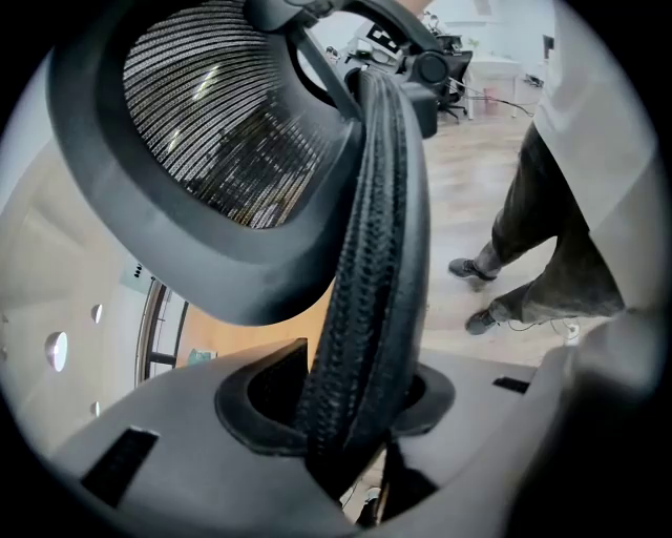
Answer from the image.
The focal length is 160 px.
Operator: How far does the camera sit from the point at (459, 301)?
Robot: Approx. 784 mm.
Operator: From the camera's point of view, which is nearer: the point at (297, 324) or the point at (431, 171)?
Robot: The point at (297, 324).
Operator: Please tell me the depth of the point at (445, 291) as seen from the camera.
Robot: Approx. 846 mm.
Operator: Determine whether the point at (444, 136) is located at a distance greater than 800 mm from the camera.
Robot: Yes.
Operator: what is distance of the point at (288, 331) to the camera
Robot: Approx. 350 mm.
Operator: Is the point at (256, 338) more than 200 mm from where the picture was taken?
Robot: Yes.
Operator: What is the distance between the point at (431, 171) and the point at (256, 338), measured point to point?
Robot: Approx. 1767 mm.
